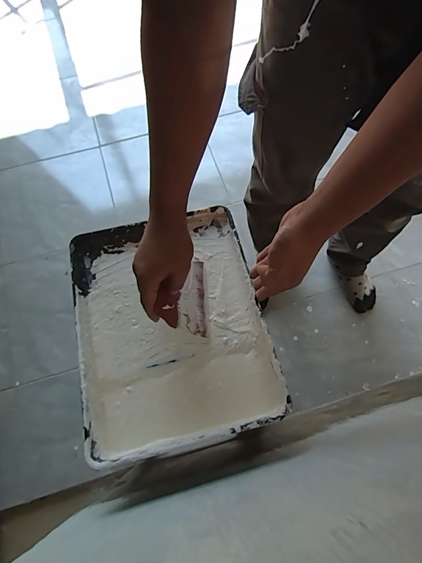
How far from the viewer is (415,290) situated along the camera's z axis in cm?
101.1

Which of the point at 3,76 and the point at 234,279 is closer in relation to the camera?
the point at 234,279

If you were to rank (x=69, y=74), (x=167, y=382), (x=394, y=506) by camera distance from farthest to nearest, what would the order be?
(x=69, y=74)
(x=167, y=382)
(x=394, y=506)

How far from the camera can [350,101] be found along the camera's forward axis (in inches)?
19.34

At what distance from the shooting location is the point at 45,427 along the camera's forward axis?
0.884 m

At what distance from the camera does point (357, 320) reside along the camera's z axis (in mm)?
976

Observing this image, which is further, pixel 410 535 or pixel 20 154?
pixel 20 154

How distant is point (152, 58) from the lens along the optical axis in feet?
1.130

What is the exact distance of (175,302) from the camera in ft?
1.583

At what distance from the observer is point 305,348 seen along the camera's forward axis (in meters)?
0.963

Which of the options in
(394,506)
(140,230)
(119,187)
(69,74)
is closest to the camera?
(394,506)

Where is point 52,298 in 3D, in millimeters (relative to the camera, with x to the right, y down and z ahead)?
(-486, 52, 997)

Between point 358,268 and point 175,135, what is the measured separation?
77.6 centimetres

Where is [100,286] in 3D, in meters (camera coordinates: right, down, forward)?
(-0.182, 0.009, 0.537)

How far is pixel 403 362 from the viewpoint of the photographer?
933 millimetres

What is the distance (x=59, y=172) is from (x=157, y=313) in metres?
0.993

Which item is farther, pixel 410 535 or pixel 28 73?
pixel 28 73

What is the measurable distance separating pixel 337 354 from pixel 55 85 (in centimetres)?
177.1

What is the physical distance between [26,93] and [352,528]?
1855 mm

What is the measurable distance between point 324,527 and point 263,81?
0.535 meters

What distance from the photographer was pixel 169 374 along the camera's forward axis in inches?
19.82

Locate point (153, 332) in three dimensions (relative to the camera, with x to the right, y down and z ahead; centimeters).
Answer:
(-9.3, 8.2, 52.0)

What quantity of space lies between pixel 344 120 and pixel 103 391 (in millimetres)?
576
